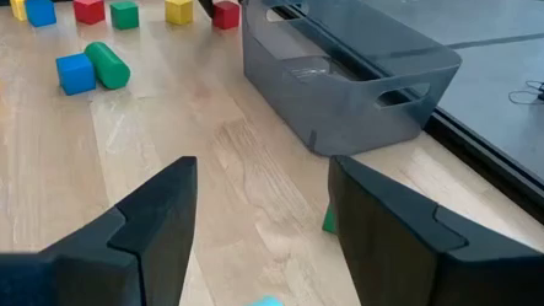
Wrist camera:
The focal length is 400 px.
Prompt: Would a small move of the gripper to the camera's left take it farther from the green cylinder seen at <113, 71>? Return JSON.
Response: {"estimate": "no"}

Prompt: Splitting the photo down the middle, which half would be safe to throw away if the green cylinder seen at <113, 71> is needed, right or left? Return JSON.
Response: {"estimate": "right"}

